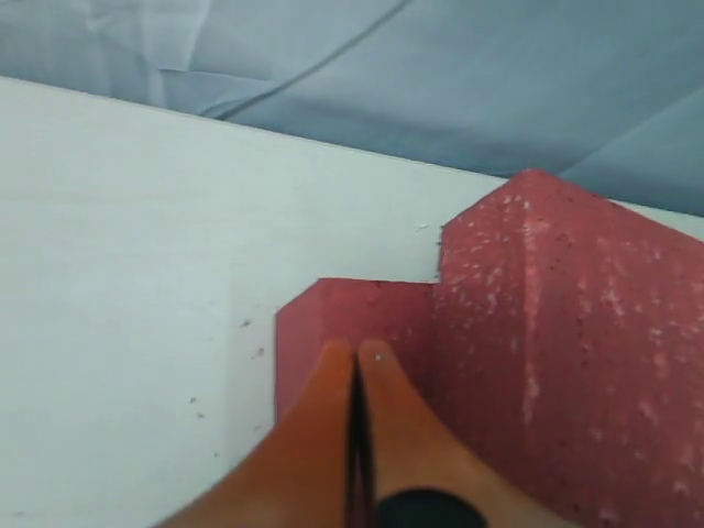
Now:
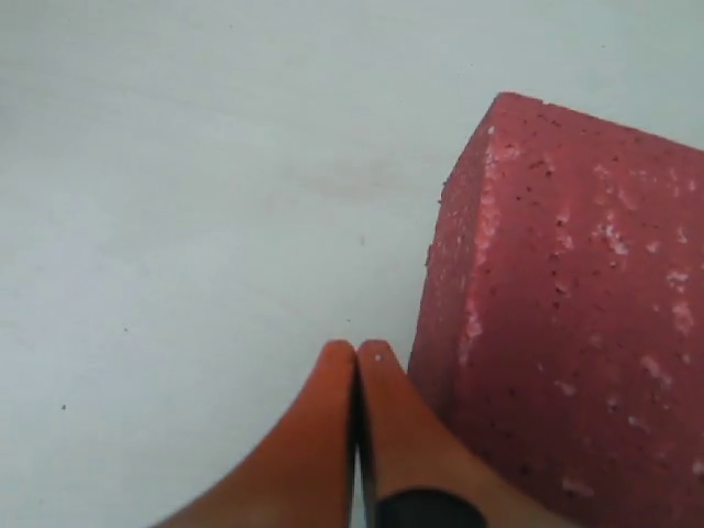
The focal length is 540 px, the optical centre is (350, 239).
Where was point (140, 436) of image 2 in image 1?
out of view
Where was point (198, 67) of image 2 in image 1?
out of view
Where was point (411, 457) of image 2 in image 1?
on the gripper
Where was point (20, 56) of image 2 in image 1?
out of view
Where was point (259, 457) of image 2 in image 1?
on the gripper
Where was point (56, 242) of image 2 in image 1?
out of view
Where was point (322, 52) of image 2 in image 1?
out of view
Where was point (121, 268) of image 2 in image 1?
out of view
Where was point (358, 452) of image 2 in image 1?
on the gripper
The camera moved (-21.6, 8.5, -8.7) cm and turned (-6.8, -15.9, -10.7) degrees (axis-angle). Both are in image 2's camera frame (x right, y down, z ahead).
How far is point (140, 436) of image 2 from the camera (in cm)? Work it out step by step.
In image 1: out of view, so can't triangulate
Depth by eye ≈ 20.0 cm
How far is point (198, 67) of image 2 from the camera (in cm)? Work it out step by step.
In image 1: out of view, so can't triangulate
Depth by eye ≈ 23.3 cm
